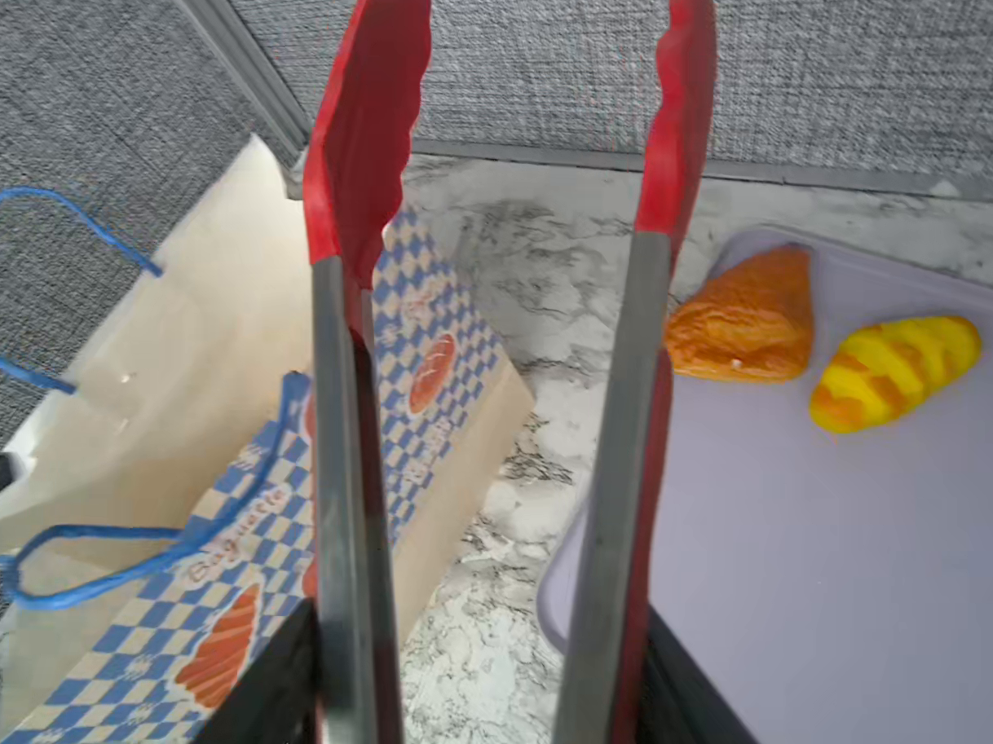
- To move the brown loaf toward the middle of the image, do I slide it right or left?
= left
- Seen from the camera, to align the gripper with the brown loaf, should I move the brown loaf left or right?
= left
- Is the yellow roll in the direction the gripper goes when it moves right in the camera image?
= yes
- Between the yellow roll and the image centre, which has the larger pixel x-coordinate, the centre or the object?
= the object
